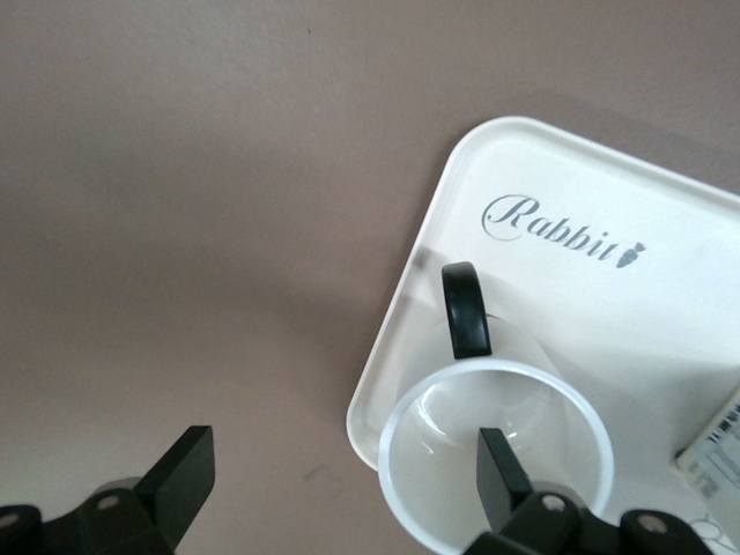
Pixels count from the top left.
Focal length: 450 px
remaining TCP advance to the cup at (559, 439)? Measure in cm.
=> 7.4 centimeters
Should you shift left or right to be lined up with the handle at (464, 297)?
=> right
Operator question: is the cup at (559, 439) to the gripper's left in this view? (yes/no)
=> no
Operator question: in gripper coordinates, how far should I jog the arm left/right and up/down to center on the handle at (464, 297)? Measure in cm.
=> right 4.8 centimeters and up 5.4 centimeters
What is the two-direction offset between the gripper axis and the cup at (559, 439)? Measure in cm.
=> right 11.0 centimeters and down 2.9 centimeters
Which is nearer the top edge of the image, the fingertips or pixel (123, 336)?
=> pixel (123, 336)
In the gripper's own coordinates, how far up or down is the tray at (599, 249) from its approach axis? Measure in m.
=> up 0.073 meters
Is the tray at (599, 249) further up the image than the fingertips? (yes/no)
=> yes
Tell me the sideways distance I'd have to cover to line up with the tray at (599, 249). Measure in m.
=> right 0.134 meters
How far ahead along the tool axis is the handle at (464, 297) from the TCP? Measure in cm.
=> 2.8 centimeters
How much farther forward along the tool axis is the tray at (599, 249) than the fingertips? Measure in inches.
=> 3.5 inches
